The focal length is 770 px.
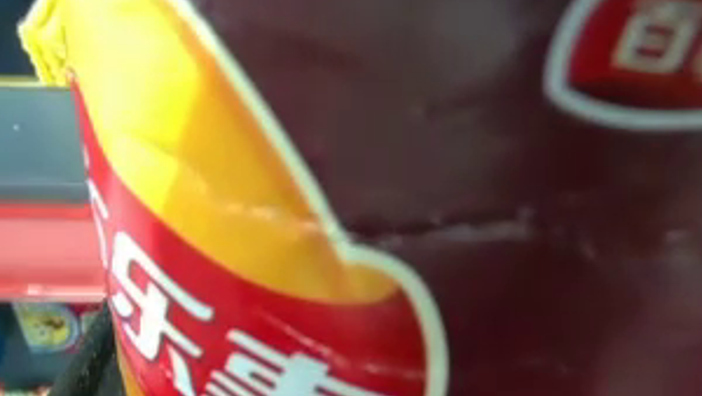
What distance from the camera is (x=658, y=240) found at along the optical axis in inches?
1.75

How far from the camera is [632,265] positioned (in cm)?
4.5

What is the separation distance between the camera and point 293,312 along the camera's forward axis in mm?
48

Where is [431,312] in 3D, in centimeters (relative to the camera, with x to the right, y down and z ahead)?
(0.5, 0.7, 4.7)

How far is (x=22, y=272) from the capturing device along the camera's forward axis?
30.3 cm

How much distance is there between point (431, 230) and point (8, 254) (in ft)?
0.97

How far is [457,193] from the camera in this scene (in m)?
0.04

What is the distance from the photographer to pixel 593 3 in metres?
0.04

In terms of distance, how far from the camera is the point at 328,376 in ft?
0.17

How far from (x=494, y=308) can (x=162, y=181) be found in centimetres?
2.2

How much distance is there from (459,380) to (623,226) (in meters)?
0.01

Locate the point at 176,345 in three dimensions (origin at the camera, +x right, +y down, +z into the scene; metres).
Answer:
(-0.013, 0.011, 0.054)

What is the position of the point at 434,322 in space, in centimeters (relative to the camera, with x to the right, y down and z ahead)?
(0.5, 0.8, 4.7)

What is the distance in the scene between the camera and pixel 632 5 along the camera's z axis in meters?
0.04

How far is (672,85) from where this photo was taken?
0.04 m

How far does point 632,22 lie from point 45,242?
0.975 ft
